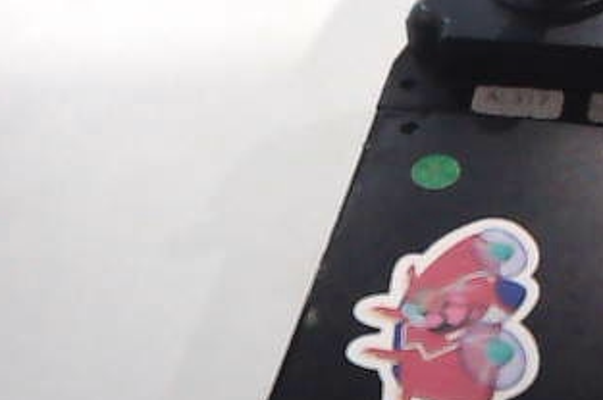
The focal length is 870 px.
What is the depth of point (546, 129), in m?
0.189
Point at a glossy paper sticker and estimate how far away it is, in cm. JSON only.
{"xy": [451, 350], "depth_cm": 15.4}
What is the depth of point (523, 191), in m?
0.179
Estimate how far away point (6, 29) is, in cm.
24.3
